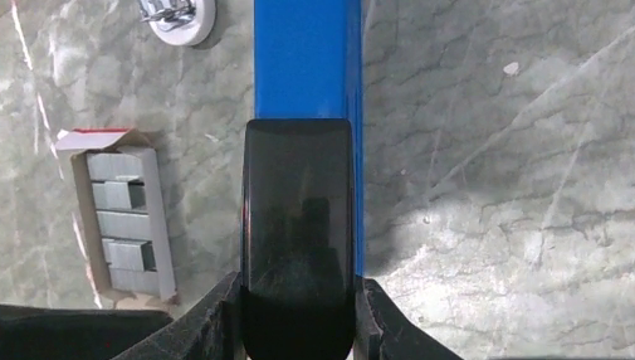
the spot at (x=600, y=278) distance to camera: 16.9 centimetres
the stapler at pixel (x=308, y=38) depth: 14.1 centimetres
the spot at (x=145, y=120) distance to camera: 23.7 centimetres
the stapler at pixel (x=308, y=38) / the spot at (x=425, y=224) distance: 8.2 centimetres
the spot at (x=279, y=254) observed depth: 13.1 centimetres
